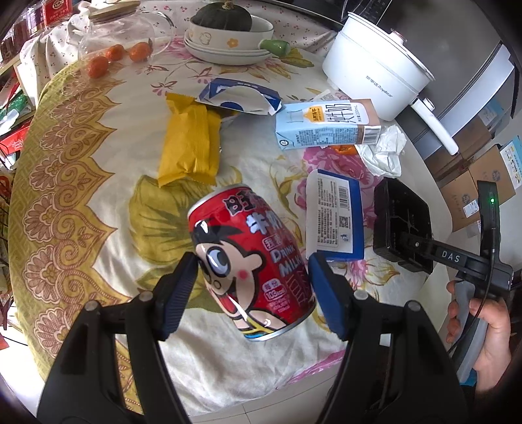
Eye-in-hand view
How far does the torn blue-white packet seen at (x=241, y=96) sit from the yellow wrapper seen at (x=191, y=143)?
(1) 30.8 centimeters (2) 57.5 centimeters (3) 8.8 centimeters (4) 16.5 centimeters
(3) 8.8 centimeters
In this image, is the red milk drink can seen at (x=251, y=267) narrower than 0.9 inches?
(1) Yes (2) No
(2) No
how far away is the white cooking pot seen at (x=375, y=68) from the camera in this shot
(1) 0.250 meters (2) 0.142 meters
(1) 0.250 meters
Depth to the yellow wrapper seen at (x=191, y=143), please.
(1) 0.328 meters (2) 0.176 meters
(2) 0.176 meters
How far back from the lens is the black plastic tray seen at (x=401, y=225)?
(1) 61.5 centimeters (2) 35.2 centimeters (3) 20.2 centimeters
(3) 20.2 centimeters
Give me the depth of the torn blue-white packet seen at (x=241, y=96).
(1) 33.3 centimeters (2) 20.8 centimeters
(2) 20.8 centimeters
